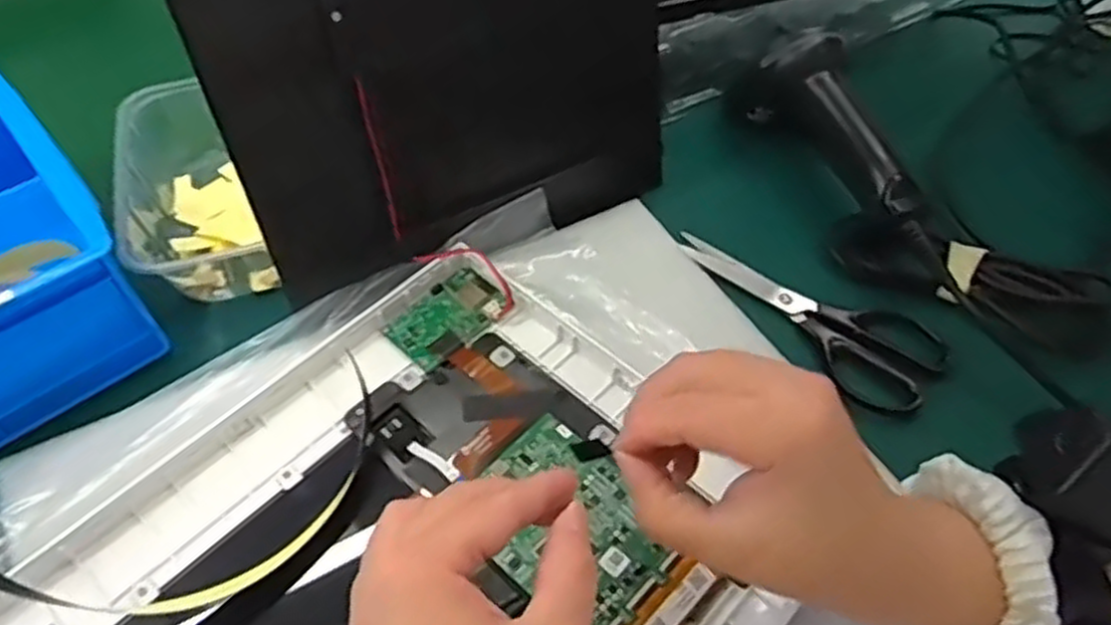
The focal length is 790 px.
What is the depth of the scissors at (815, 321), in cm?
45.5
